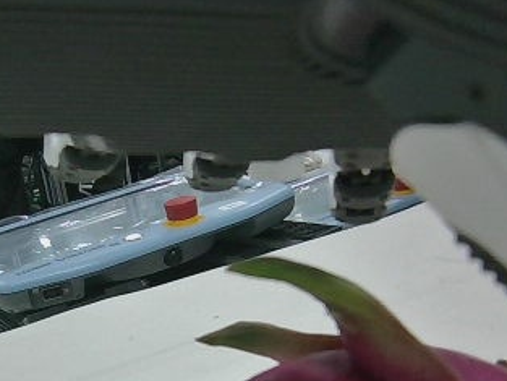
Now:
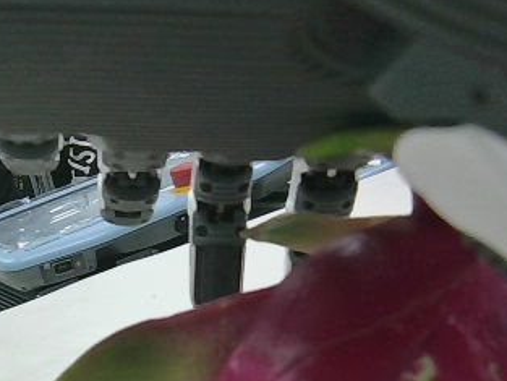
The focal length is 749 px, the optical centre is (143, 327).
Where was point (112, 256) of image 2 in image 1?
[101, 285]
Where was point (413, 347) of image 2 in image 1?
out of view
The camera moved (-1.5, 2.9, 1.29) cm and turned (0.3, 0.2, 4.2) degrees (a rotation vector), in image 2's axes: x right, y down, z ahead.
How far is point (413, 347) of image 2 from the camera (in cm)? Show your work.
Same point in image 1: out of view, so can't triangulate
Depth by eye ≈ 12.4 cm
